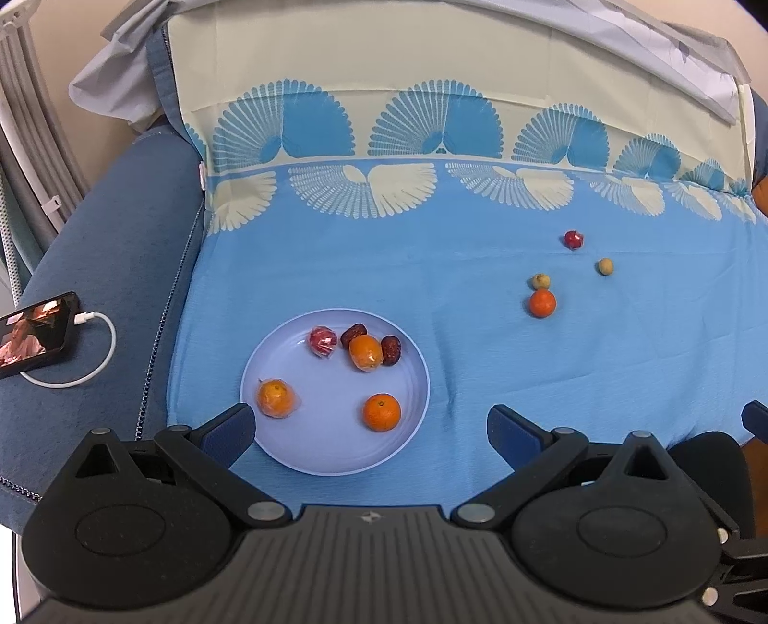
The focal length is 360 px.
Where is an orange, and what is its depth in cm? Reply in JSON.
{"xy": [382, 408], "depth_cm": 34.4}
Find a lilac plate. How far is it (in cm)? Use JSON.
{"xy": [324, 438], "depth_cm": 35.2}
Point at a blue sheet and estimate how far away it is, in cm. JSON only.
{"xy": [660, 345], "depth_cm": 40.3}
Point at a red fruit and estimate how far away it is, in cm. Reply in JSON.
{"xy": [571, 239], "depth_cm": 51.4}
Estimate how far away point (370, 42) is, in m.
0.489
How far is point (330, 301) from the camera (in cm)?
47.3
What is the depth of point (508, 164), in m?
0.673
